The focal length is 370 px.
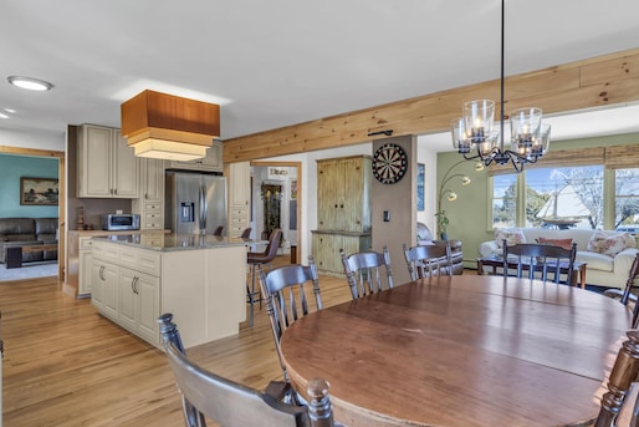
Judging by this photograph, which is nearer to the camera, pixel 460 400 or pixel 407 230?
pixel 460 400

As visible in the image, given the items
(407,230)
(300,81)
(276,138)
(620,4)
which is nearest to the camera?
(620,4)

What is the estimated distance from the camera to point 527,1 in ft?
6.14

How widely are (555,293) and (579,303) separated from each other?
228 mm

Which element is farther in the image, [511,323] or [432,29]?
[432,29]

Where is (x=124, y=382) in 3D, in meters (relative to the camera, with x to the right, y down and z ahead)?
(-1.29, 1.13, 2.56)

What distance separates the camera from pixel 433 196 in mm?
7454

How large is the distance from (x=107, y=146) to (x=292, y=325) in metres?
4.77

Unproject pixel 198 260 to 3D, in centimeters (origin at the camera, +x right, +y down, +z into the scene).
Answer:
(-103, 40, 321)

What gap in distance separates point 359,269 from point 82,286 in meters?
4.24

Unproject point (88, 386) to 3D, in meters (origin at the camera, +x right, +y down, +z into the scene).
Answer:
(-1.50, 1.13, 2.52)

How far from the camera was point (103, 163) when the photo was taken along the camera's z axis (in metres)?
5.10

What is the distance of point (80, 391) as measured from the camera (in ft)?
8.05

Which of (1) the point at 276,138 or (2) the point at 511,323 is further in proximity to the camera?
(1) the point at 276,138

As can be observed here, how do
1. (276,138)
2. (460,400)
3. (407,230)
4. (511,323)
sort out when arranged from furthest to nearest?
(276,138)
(407,230)
(511,323)
(460,400)

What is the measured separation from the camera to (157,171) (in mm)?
5599

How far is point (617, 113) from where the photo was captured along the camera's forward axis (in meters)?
4.33

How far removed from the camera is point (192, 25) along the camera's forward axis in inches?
88.4

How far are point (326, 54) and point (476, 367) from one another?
2.28m

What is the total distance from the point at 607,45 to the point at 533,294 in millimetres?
1796

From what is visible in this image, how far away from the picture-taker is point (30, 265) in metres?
7.56

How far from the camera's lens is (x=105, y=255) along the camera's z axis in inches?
155

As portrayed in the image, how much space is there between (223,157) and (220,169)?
0.21 m
